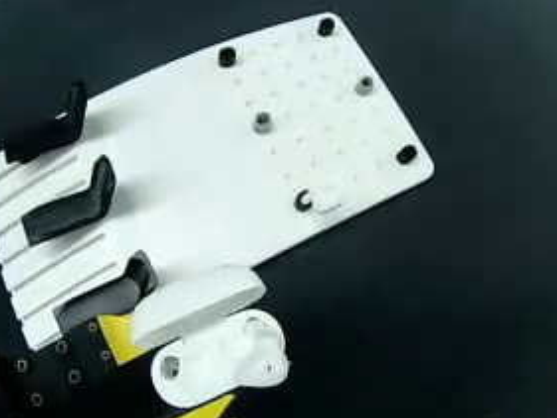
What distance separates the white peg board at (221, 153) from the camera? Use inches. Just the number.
10.6
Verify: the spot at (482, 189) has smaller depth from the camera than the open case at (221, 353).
No.
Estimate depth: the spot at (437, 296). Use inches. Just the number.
10.4
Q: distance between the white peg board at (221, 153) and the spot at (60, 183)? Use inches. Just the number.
4.4
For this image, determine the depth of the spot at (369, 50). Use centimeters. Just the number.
31.8
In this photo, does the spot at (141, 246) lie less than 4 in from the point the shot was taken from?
No.
